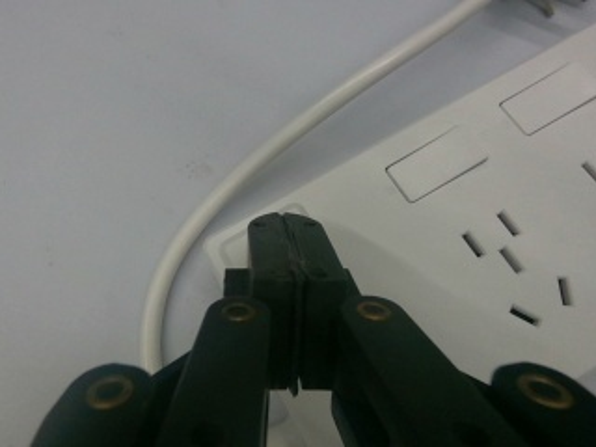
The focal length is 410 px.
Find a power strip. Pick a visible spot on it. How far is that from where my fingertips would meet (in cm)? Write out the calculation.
Where the fingertips would meet: at (277, 246), depth ≈ 11.2 cm
Power strip: at (479, 215), depth ≈ 12.0 cm
Forward = object depth - fingertip depth = 12.0 - 11.2 = 0.8 cm
Right of the fingertips ≈ 6.1 cm
Down from the fingertips ≈ -0.9 cm
Total distance = √(forward² + right² + down²) = √(0.8² + 6.1² + (-0.9)²) = 6.2 cm
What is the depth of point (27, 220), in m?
0.160
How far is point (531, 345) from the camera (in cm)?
11.0
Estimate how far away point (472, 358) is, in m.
0.110
